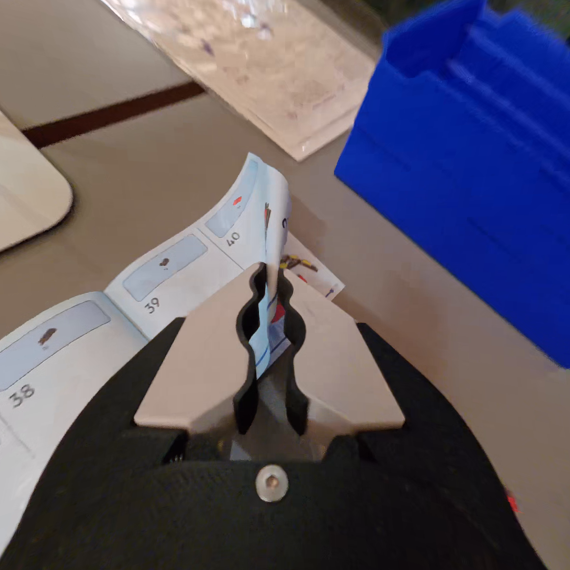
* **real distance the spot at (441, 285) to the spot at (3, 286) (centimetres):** 30.9
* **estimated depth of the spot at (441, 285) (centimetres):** 24.5
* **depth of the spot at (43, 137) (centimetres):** 19.8
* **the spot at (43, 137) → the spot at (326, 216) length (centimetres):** 21.9
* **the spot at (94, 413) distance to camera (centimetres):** 6.3
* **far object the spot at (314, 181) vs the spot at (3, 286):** spot at (314, 181)
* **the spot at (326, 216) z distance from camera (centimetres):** 24.3
